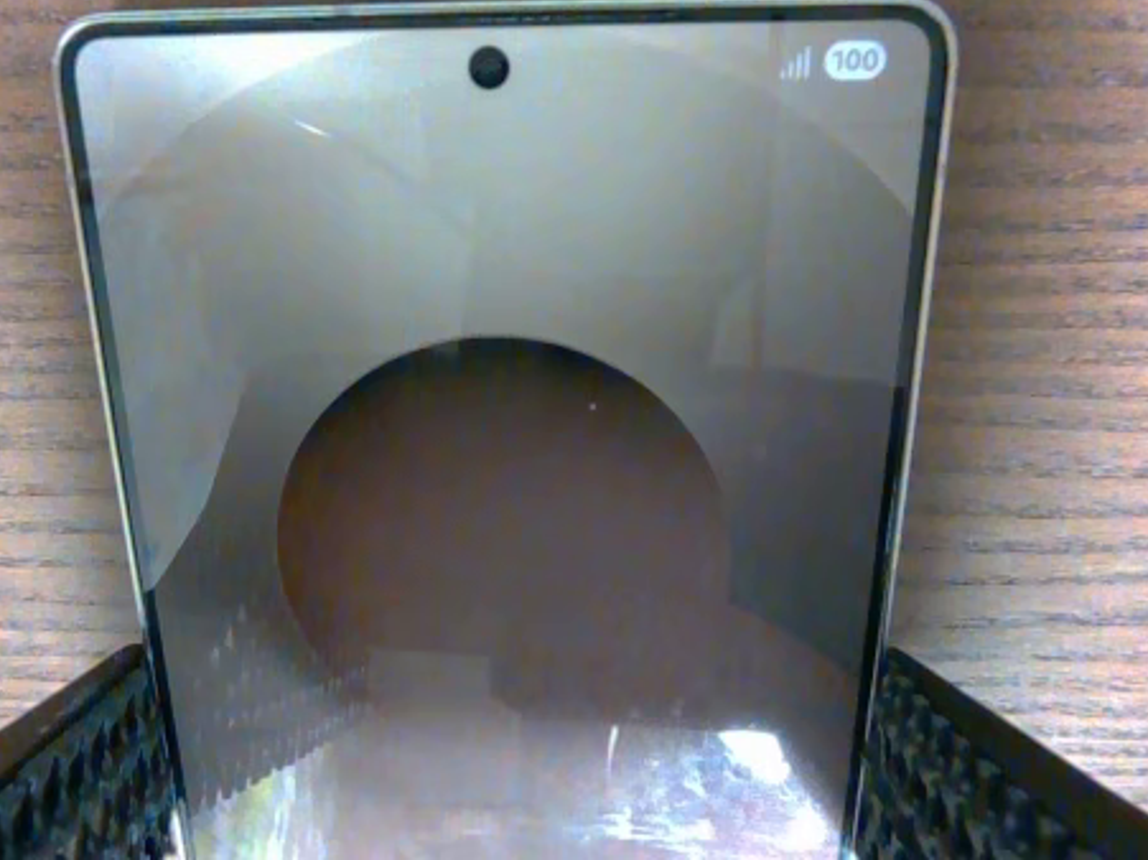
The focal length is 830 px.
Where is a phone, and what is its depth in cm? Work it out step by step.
Pixel: (507, 245)
Edges: (110, 427), (909, 427)
Apparent span = 909 - 110 = 799 px
True span ≈ 8.1 cm
Distance from the camera = focal length × true span / apparent span = 830 × 8.1 / 799 = 8.4 cm
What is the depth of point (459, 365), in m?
0.081
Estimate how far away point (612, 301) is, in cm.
7.9
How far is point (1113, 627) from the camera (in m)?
0.093
